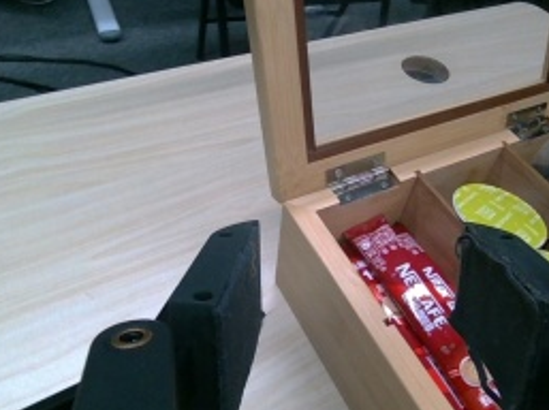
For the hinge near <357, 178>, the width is 2 centimetres.
